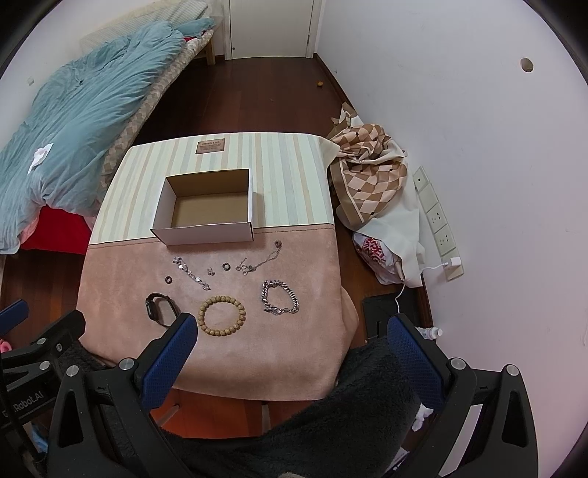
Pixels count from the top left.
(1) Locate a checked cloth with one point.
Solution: (371,184)
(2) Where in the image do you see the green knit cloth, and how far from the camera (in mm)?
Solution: I can't tell, because I don't see any green knit cloth.
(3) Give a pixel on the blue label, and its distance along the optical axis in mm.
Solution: This image doesn't seem to have a blue label in it.
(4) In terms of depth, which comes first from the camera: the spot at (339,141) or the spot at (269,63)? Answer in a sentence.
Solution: The spot at (339,141) is nearer the lens.
